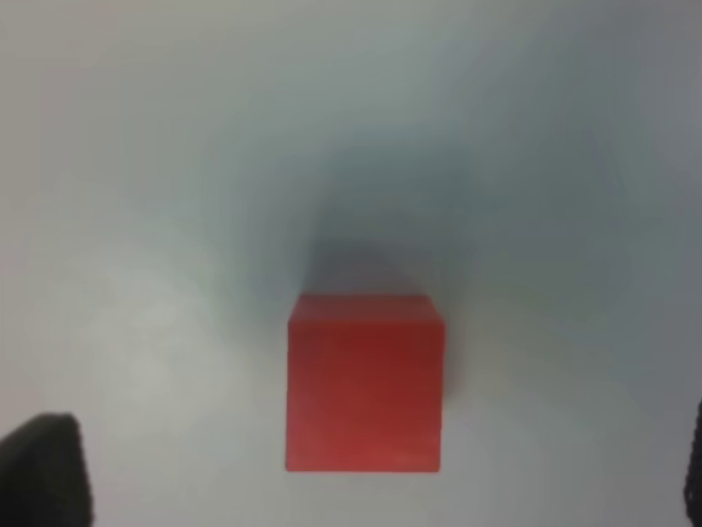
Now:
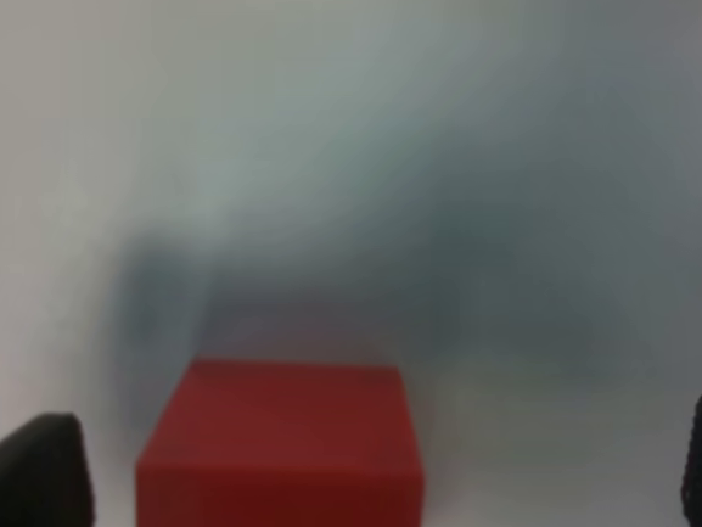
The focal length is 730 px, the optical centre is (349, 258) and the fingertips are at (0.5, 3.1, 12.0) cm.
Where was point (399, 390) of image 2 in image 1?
[427, 305]
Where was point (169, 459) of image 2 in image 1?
[304, 318]
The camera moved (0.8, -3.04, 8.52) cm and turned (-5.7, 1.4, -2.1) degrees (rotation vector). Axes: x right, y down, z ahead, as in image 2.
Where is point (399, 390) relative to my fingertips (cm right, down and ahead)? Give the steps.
In image 1: (427, 305)
Lens distortion: small
With the camera's turn undone = (427, 305) rotated by (5.7, -1.4, 2.1) degrees = (408, 235)
Shift in y = 235 - 390 = -155 px
Pixels from centre = 235 - 258 = -23 px
Depth = (focal length * move down - pixels from centre * move ahead) / shift = (730 * (-3.04) - (-23) * 8.52) / (-155) = (-2219.2 - (-195.96)) / (-155) = -2023.24 / (-155) = 13.1 cm
Right of the camera = (x - centre x) * depth / focal length = (399 - 349) * 13.1 / 730 = 0.9 cm
Down from the camera = (y - centre y) * depth / focal length = (390 - 258) * 13.1 / 730 = 2.4 cm
From the fingertips = (right, down, depth) - fingertips = (0.9, 2.4, 13.1) - (0.5, 3.1, 12.0) = (0.4, -0.7, 1.1) cm
Would closing now pinch that exact spot? maybe
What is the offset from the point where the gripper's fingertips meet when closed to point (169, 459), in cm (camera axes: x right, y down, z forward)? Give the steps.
In image 1: (304, 318)
Lens distortion: small
With the camera's turn undone = (304, 318) rotated by (5.7, -1.4, 2.1) degrees = (285, 243)
Shift in y = 243 - 459 = -216 px
Pixels from centre = 243 - 258 = -15 px
Depth = (focal length * move down - pixels from centre * move ahead) / shift = (730 * (-3.04) - (-15) * 8.52) / (-216) = (-2219.2 - (-127.8)) / (-216) = -2091.4 / (-216) = 9.7 cm
Right of the camera = (x - centre x) * depth / focal length = (169 - 349) * 9.7 / 730 = -2.4 cm
Down from the camera = (y - centre y) * depth / focal length = (459 - 258) * 9.7 / 730 = 2.7 cm
From the fingertips = (right, down, depth) - fingertips = (-2.4, 2.7, 9.7) - (0.5, 3.1, 12.0) = (-2.9, -0.4, -2.3) cm
Would closing now pinch that exact spot? maybe
